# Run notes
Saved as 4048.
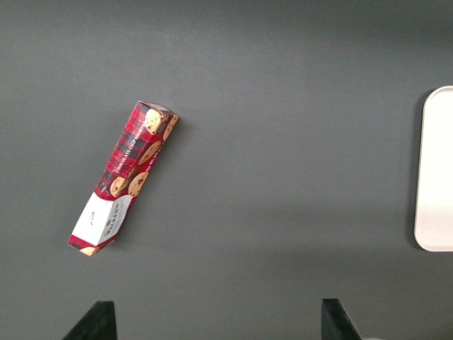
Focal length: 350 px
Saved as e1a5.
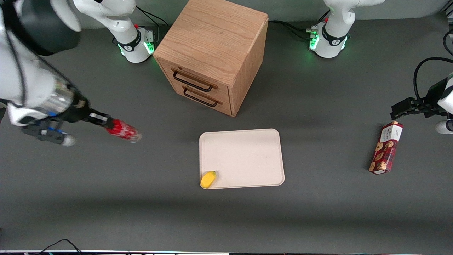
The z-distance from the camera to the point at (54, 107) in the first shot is 53 centimetres.
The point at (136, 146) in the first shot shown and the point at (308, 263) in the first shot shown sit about 32 centimetres from each other.
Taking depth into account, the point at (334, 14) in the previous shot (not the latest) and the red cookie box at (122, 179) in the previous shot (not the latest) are 37 centimetres apart.
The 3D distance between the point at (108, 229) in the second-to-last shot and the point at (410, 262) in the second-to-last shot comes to 47 centimetres.
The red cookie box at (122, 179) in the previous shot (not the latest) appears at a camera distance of 47 centimetres.
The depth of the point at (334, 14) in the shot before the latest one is 50 centimetres.
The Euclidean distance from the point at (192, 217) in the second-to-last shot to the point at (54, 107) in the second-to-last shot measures 26 centimetres.
